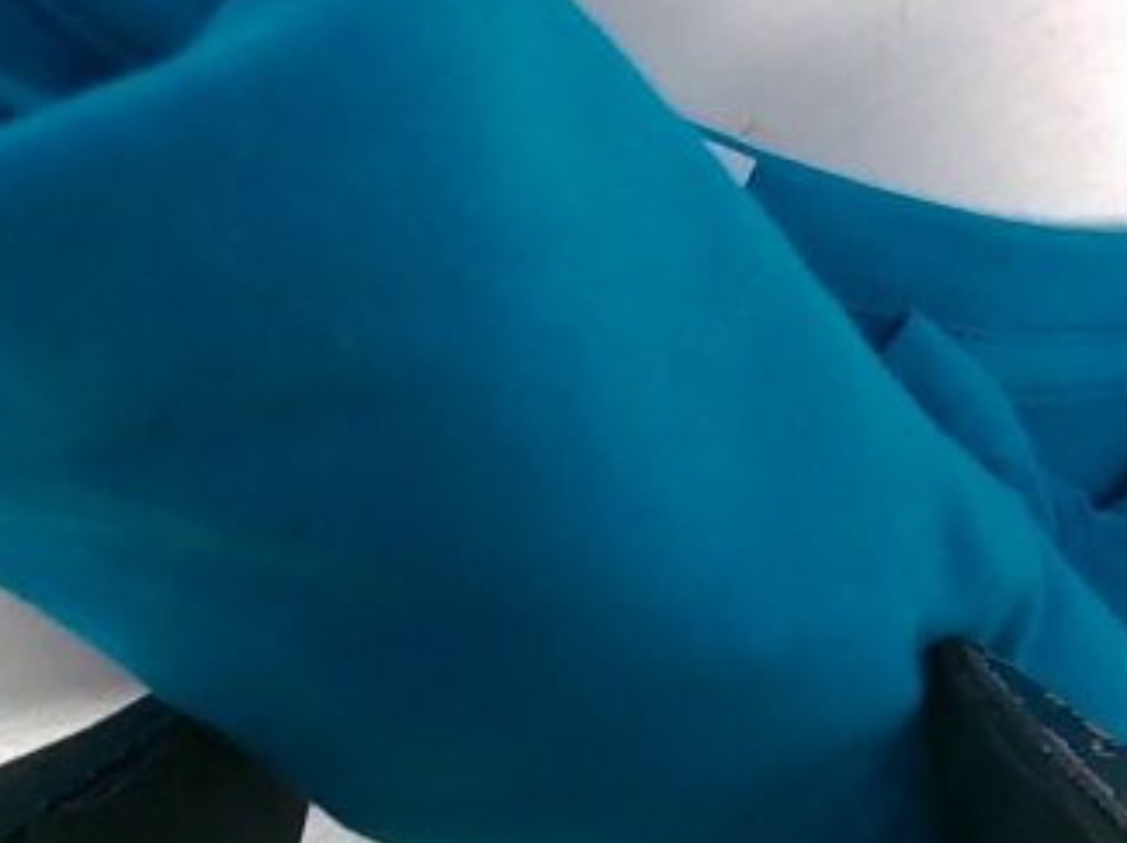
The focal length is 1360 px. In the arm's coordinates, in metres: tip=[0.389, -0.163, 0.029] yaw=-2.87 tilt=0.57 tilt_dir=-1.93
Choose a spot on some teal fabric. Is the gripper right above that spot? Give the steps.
Teal fabric: pixel (206, 248)
Where the gripper would land: (620, 662)
Gap right in the image ≈ -0.038 m
Gap up in the image ≈ 0.054 m
Image right, in the arm's axes = (cos(yaw), sin(yaw)) = (cos(-2.87), sin(-2.87)) = (-0.963, -0.268)
Image up, in the arm's axes = (-sin(yaw), cos(yaw)) = (0.268, -0.963)
Move = gap right · image right + gap up · image up = -0.038 · (-0.963, -0.268) + 0.054 · (0.268, -0.963) = (0.051, -0.042) m
Goal = tip + move = (0.389, -0.163) + (0.051, -0.042) = (0.440, -0.205) m
Length of the move = √(0.051² + (-0.042)²) = 0.066 m
Lined up (within 0.02 m)? 0.066 ≥ 0.02, so no
